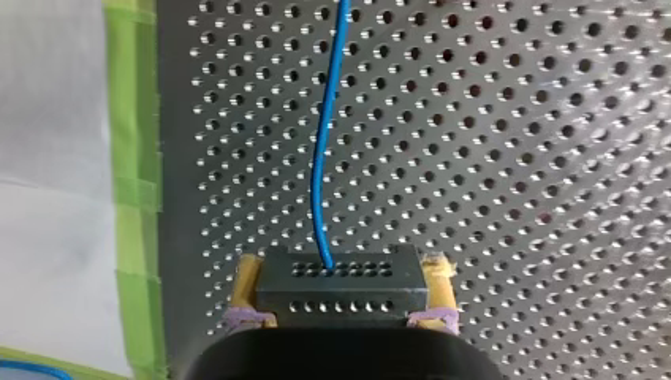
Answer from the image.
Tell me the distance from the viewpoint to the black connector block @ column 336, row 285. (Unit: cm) 10.9
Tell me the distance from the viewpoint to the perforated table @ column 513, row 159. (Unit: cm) 31.0
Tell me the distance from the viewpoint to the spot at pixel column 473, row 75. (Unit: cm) 29.6
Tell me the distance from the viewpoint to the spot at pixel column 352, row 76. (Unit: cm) 31.6
